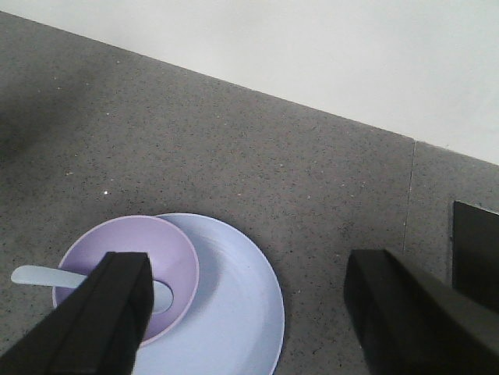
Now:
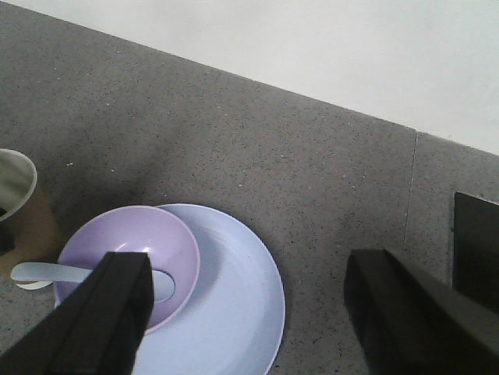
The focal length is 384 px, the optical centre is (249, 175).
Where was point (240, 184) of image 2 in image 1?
[239, 193]
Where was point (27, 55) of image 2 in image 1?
[28, 65]
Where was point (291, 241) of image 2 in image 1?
[291, 251]
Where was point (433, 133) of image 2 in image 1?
[431, 142]
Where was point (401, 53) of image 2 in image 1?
[398, 63]
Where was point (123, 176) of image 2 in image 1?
[123, 186]
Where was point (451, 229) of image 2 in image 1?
[450, 238]
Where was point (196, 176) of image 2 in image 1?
[195, 185]
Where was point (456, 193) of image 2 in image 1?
[455, 202]
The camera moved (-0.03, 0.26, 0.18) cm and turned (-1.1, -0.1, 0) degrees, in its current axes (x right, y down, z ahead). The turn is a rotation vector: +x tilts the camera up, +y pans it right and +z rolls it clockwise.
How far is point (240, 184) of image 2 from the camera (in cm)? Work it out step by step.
Same point in image 1: (239, 193)
Lens distortion: small
With the camera's turn undone = (239, 193) rotated by (1.1, 0.1, 0) degrees = (240, 186)
Parallax in y = 186 - 184 = 2 px, too small to triangulate
Depth by eye ≈ 51.3 cm
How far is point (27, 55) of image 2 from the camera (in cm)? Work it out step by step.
Same point in image 1: (28, 65)
Lens distortion: small
With the camera's turn undone = (28, 65) rotated by (1.1, 0.1, 0) degrees = (28, 57)
Parallax in y = 57 - 55 = 2 px, too small to triangulate
Depth by eye ≈ 63.3 cm
